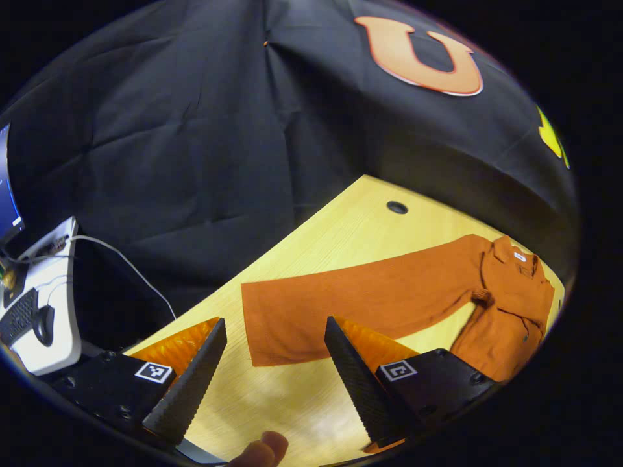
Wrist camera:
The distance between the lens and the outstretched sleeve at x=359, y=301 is 247 mm.
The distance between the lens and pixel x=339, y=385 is 157 mm.
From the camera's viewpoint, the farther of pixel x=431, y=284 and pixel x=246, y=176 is pixel x=246, y=176.
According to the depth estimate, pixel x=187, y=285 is 669 mm from the camera.
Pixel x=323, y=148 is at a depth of 560 mm.
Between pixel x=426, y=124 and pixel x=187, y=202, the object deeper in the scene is pixel x=187, y=202.
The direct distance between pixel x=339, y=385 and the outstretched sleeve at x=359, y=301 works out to 122 mm.
